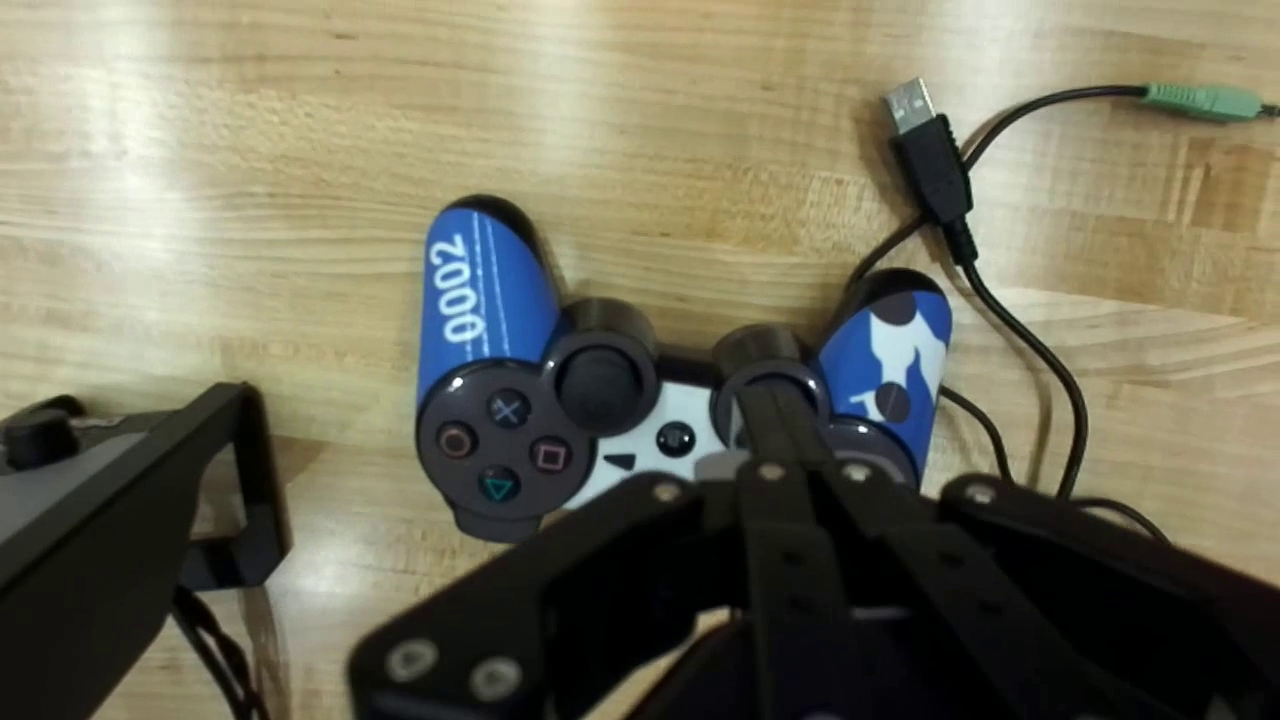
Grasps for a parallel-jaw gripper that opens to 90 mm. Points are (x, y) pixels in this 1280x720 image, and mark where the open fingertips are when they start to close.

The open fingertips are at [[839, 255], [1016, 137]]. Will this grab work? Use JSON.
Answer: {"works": true}

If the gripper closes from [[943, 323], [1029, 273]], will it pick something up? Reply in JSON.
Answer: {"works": true}

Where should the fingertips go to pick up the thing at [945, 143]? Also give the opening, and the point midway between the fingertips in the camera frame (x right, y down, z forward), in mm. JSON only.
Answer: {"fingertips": [[940, 316], [1022, 267]], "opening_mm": 29, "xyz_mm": [107, -22, 232]}

